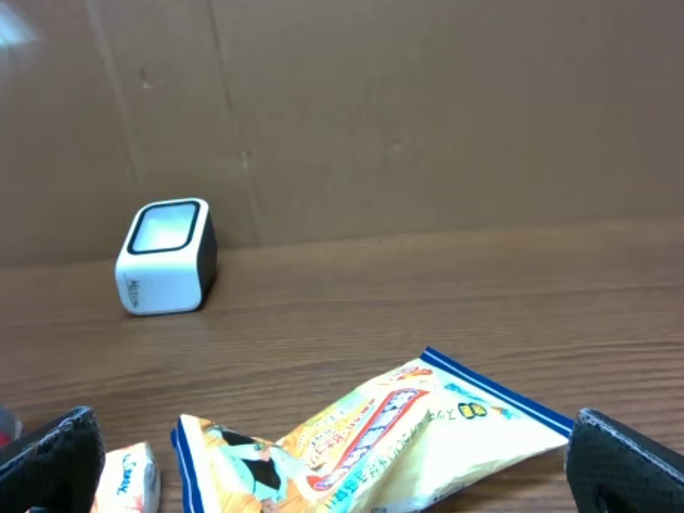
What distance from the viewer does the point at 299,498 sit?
0.238 m

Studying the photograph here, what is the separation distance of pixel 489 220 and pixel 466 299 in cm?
18.3

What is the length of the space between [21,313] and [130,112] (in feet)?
0.901

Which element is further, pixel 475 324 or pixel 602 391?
pixel 475 324

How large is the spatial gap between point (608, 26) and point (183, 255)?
510 mm

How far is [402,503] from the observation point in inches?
9.90

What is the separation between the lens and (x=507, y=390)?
344 millimetres

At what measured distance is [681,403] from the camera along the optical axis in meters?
0.324

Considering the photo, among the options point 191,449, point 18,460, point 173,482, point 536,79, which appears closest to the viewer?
point 18,460

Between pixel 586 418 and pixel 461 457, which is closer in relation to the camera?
pixel 586 418

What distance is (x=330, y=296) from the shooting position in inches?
19.94

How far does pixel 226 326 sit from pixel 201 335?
0.026m

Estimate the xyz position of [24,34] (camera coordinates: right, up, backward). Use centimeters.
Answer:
(-37.9, 26.4, -56.2)

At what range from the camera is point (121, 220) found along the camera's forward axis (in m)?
0.660

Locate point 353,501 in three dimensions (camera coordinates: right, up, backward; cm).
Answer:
(0.5, -11.6, -22.8)

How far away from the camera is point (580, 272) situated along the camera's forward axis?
493 mm

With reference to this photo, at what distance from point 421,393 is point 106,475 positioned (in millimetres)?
200

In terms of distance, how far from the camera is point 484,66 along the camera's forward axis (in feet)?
1.778

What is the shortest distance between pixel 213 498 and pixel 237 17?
49.8cm

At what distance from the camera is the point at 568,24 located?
1.698ft

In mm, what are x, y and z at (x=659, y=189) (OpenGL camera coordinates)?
(384, 81, -588)

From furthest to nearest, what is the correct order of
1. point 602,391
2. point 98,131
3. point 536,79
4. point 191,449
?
point 98,131 → point 536,79 → point 602,391 → point 191,449
